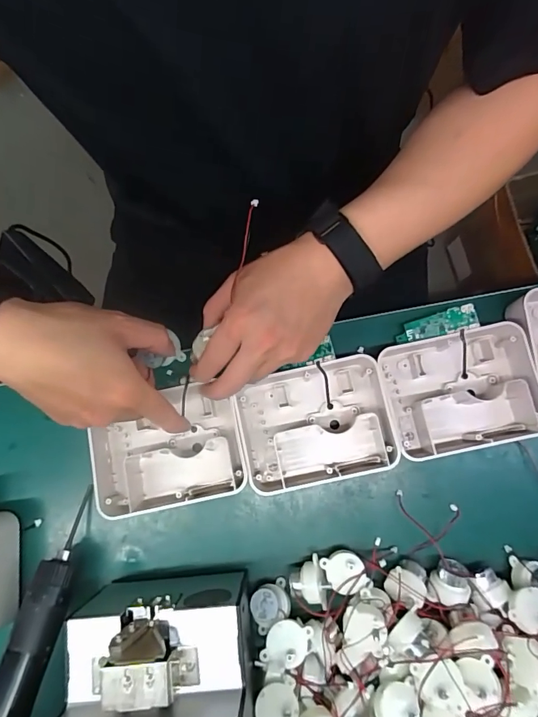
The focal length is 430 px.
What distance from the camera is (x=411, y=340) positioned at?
40.2 cm

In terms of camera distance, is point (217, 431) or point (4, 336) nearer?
point (4, 336)

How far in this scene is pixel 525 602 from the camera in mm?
334

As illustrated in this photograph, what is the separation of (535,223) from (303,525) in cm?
106.1

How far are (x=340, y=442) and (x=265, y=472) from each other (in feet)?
0.245

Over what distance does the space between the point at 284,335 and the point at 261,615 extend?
22.8cm

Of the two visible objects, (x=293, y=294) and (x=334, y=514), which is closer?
(x=293, y=294)

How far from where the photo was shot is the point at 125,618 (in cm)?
31.4

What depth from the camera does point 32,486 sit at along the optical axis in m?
0.411

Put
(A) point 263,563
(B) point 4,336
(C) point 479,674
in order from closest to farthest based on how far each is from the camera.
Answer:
(B) point 4,336 < (C) point 479,674 < (A) point 263,563

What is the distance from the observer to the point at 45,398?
0.283m

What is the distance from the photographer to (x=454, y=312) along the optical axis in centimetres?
38.3

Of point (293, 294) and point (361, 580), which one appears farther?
point (361, 580)

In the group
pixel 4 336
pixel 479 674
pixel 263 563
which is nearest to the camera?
pixel 4 336

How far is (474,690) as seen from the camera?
308 mm

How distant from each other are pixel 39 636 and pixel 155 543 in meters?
0.105

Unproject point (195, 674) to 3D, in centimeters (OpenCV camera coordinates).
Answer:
(-5.1, 21.8, 30.0)

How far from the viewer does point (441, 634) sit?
345 millimetres

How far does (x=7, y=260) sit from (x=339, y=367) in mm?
276

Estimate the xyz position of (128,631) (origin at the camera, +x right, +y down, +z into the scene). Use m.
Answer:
(-0.098, 0.192, 0.305)

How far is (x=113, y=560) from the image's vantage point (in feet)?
1.285

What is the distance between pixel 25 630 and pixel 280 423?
0.841 ft

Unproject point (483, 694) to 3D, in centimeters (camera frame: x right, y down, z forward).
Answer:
(15.1, 23.6, 30.6)
